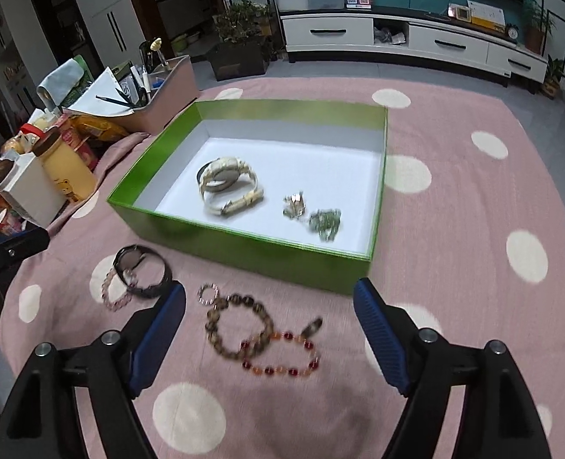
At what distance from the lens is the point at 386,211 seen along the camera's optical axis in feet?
0.905

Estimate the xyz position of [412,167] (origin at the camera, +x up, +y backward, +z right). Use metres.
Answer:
(0.077, -0.306, 0.167)

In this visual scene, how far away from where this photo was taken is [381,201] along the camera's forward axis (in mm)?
194

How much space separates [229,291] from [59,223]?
0.351 metres

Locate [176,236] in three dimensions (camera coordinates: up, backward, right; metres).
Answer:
(-0.007, -0.246, -0.103)

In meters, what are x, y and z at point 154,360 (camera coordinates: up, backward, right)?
(-0.045, -0.074, -0.042)

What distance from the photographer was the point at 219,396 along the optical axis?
191 mm

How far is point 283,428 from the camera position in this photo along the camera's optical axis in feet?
0.556

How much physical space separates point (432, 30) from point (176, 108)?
1670mm

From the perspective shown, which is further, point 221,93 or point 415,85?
point 221,93

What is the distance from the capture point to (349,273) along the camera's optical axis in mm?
191

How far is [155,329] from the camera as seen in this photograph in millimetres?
79

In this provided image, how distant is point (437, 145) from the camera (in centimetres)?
32.5

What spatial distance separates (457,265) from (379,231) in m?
0.091

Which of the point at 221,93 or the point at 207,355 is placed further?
the point at 221,93

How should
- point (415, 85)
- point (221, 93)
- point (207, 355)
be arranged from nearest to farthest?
point (207, 355) < point (415, 85) < point (221, 93)

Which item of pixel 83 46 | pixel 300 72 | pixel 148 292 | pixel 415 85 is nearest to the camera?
pixel 148 292

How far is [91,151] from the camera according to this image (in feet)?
1.413

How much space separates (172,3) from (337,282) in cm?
344.4

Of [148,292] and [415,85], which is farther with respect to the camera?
[415,85]

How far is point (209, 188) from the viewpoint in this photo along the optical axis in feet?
1.069

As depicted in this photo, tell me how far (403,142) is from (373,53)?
1.579 metres

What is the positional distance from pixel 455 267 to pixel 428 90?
1.237 feet
